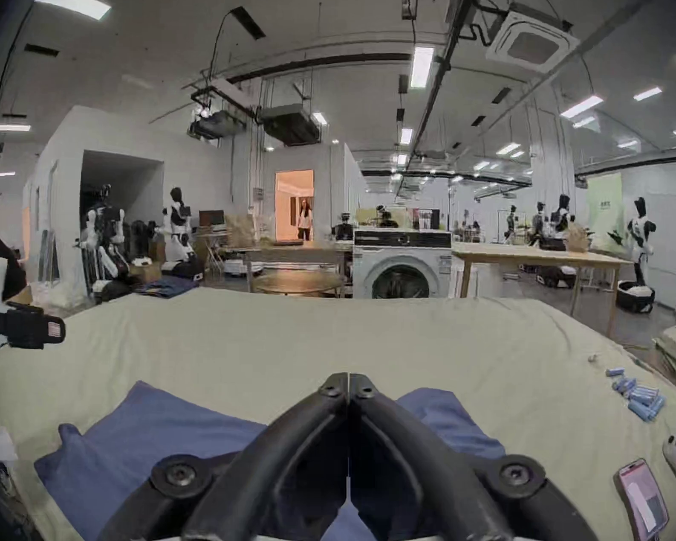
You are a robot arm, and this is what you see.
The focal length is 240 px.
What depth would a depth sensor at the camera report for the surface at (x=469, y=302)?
About 0.89 m.
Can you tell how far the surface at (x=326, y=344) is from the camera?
Estimated at 0.61 m.
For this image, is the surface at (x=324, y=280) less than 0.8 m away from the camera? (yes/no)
No.
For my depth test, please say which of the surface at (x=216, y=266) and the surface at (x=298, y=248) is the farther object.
The surface at (x=216, y=266) is the farther one.
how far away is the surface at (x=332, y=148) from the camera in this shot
Its depth is about 6.01 m.
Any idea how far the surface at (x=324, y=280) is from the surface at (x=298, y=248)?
The distance is about 0.43 m.
